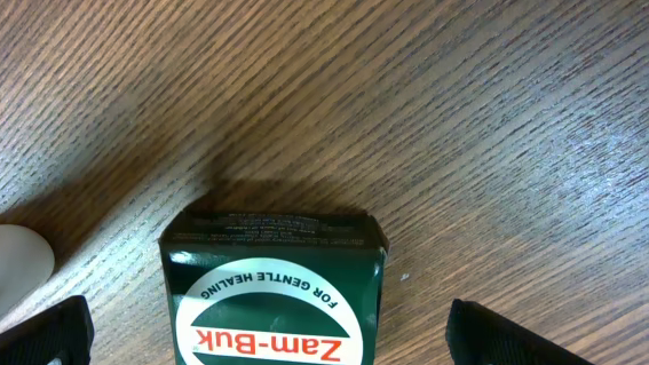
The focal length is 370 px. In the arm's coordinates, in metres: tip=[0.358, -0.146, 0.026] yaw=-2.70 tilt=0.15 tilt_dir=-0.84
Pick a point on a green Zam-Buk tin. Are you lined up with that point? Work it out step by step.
Green Zam-Buk tin: pixel (274, 276)
Where the gripper would land: (280, 291)
Gap right in the picture ~ -0.002 m
Gap up in the picture ~ 0.005 m
Picture right, in the arm's axes = (cos(yaw), sin(yaw)) = (cos(-2.70), sin(-2.70)) = (-0.904, -0.427)
Picture up, in the arm's axes = (-sin(yaw), cos(yaw)) = (0.427, -0.904)
Move = gap right * picture right + gap up * picture up = -0.002 * (-0.904, -0.427) + 0.005 * (0.427, -0.904) = (0.004, -0.004) m
Target = tip + move = (0.358, -0.146) + (0.004, -0.004) = (0.362, -0.150) m
Distance to move = sqrt(0.004**2 + (-0.004)**2) = 0.006 m
Lined up (within 0.02 m)? 0.006 < 0.02, so yes
